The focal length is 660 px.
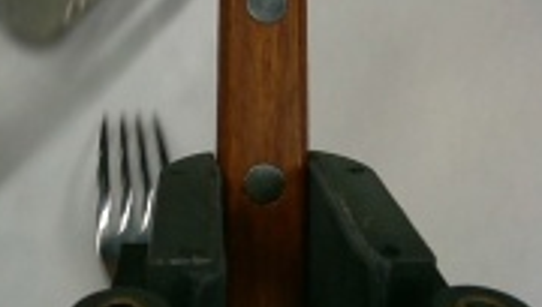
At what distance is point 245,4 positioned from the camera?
8.5 centimetres

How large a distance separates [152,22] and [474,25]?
0.393 feet

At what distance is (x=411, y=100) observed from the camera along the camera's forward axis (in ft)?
0.78

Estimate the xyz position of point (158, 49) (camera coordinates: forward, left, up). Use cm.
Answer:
(22.2, 3.9, 3.6)

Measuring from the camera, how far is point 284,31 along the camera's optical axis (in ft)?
0.28

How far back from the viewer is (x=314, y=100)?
22.9 cm

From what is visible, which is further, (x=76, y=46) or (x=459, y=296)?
(x=76, y=46)

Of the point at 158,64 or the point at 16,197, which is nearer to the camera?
the point at 16,197

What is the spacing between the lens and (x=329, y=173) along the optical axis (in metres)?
0.09

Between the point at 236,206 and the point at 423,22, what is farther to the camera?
the point at 423,22

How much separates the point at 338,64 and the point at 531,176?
78 mm

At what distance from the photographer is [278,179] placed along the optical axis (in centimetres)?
8.8

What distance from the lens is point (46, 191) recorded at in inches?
7.83

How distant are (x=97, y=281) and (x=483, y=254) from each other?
12.7 centimetres

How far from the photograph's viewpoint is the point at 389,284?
70 millimetres

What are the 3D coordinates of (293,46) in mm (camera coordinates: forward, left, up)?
(86, -3, 14)

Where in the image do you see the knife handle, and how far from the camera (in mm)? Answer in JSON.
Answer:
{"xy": [263, 239], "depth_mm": 88}

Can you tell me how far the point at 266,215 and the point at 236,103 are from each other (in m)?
0.01
